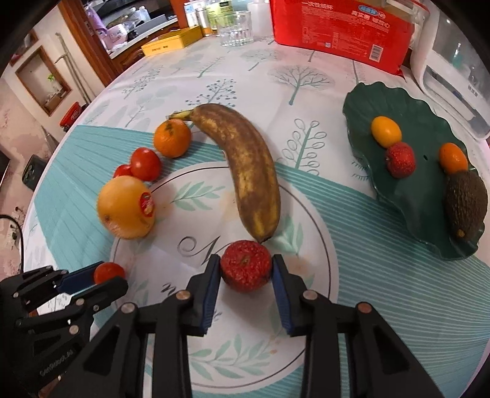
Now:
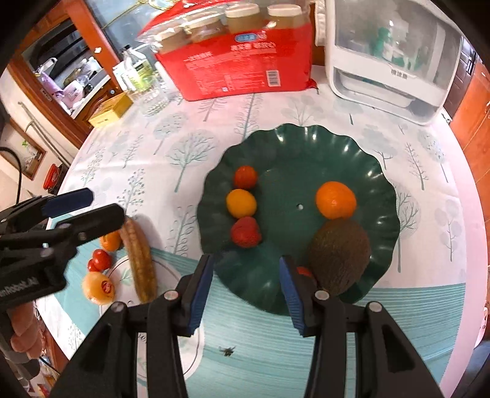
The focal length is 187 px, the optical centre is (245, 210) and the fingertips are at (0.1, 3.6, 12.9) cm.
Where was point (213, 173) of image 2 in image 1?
[351, 96]
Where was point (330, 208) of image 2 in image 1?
[454, 163]
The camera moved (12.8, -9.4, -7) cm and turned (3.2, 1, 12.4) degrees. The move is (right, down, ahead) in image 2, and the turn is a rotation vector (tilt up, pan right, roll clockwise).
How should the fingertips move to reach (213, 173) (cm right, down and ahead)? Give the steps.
In image 1: (351, 96)
Lens distortion: too large to triangulate
Depth ≈ 23.5 cm
Right of the camera ≈ -4.2 cm
Down from the camera ≈ -4.8 cm
From the fingertips = (right, down, depth) − fingertips = (-4.2, -4.8, 23.5) − (0.1, 3.6, 12.9) = (-4.3, -8.4, 10.6) cm
Between the fingers? no
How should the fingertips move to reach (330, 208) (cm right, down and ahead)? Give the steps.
In image 1: (454, 163)
Lens distortion: too large to triangulate
Depth ≈ 17.5 cm
Right of the camera ≈ 8.5 cm
Down from the camera ≈ -0.2 cm
From the fingertips = (right, down, depth) − fingertips = (8.5, -0.2, 17.5) − (0.1, 3.6, 12.9) = (8.4, -3.8, 4.6) cm
Between the fingers? no
